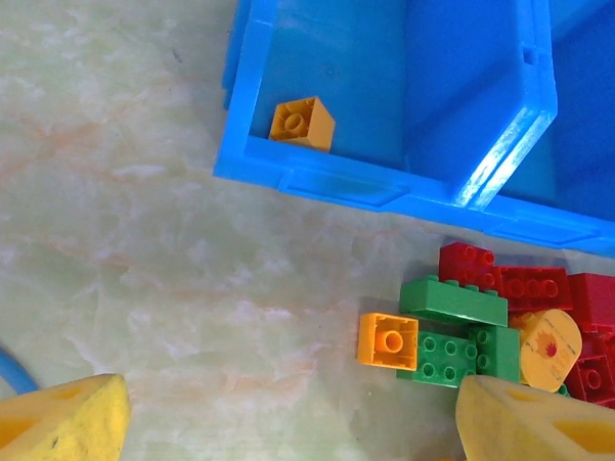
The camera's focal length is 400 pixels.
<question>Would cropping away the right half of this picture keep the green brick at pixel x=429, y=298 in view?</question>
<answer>No</answer>
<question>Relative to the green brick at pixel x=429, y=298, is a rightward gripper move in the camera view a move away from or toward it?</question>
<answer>Toward</answer>
